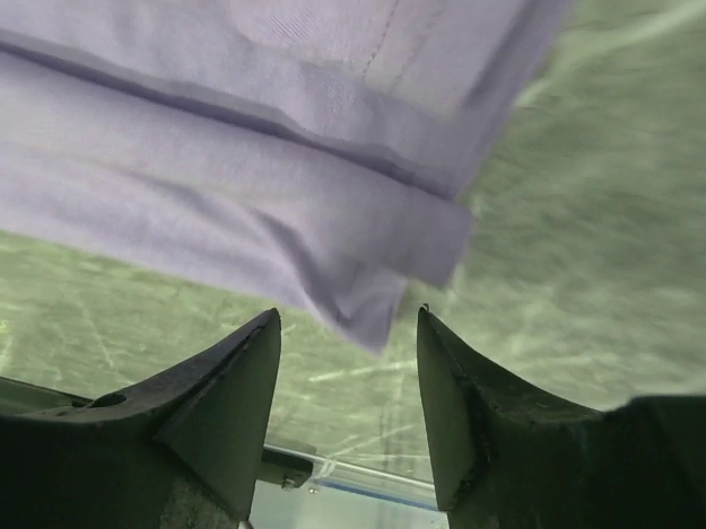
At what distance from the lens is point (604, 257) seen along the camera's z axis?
0.473ft

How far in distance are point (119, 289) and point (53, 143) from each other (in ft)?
0.288

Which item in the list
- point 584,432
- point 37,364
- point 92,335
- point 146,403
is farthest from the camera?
point 37,364

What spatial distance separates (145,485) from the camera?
61mm

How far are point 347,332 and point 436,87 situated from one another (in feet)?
0.311

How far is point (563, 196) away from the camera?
0.128 m

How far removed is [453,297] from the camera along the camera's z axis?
0.567ft

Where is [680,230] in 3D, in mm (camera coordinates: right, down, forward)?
(99, -10, 131)

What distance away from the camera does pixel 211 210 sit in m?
0.151

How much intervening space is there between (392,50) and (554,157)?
53mm

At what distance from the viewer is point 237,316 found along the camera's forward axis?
0.690 ft

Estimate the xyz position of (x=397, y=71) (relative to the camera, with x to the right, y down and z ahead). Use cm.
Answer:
(1.0, -4.6, 10.5)

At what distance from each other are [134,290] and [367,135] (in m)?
0.143

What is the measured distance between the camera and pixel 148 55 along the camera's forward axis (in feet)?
0.376

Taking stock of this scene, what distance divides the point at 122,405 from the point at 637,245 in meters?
0.147

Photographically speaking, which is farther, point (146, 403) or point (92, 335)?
point (92, 335)

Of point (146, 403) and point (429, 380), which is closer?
point (146, 403)

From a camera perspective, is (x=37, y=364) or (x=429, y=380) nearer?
(x=429, y=380)

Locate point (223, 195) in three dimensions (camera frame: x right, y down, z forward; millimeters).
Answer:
(-41, -22, 140)

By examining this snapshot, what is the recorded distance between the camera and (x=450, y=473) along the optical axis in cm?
8.9

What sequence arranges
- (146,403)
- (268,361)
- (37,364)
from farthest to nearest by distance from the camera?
(37,364), (268,361), (146,403)

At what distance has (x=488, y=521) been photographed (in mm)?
70

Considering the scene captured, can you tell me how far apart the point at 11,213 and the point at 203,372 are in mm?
139
